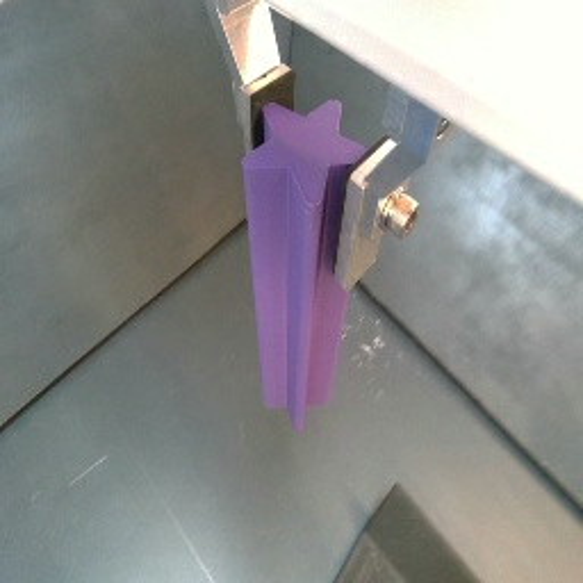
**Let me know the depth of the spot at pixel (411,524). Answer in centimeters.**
About 26.6 centimeters from the camera.

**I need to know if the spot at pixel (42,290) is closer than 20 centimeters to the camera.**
No

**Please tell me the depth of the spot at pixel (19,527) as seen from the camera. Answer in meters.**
0.264 meters, roughly.

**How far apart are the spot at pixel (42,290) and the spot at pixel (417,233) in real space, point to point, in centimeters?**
That's roughly 34.9 centimeters.

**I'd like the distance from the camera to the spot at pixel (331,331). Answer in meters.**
Close to 0.178 meters.

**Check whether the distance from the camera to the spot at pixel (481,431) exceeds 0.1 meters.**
Yes

